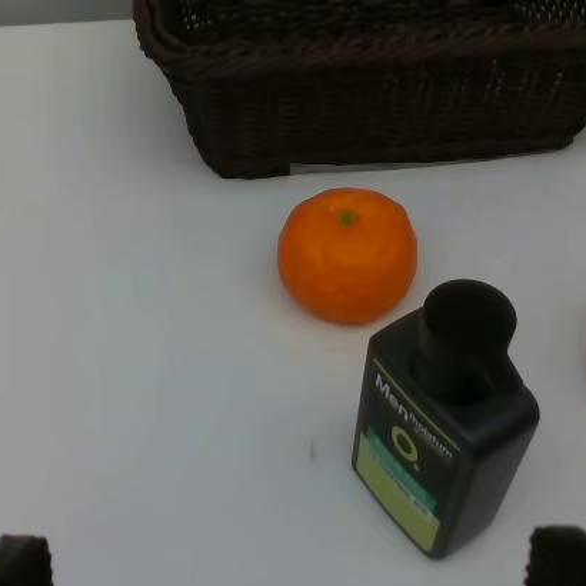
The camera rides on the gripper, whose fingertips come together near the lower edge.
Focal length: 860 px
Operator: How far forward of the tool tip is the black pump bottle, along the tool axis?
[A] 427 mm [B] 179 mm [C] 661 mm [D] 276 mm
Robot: B
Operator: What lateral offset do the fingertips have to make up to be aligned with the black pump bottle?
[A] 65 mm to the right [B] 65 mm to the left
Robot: A
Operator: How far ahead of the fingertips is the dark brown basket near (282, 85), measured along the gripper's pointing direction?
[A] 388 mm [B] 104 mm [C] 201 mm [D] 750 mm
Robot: A
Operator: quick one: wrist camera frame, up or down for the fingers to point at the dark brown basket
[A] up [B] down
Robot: A
